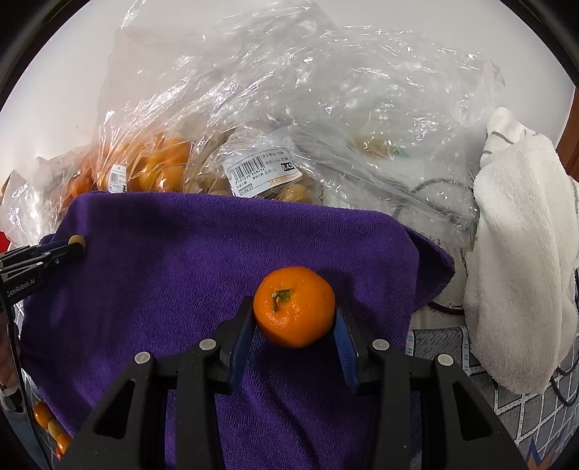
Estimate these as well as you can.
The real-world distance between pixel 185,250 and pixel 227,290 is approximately 49 millimeters.
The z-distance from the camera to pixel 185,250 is 153 millimeters.
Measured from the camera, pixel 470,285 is 113 millimeters away.
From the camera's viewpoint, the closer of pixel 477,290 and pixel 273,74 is pixel 477,290.
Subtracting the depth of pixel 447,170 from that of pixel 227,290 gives -27 millimeters.
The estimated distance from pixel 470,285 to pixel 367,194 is 99 millimeters.
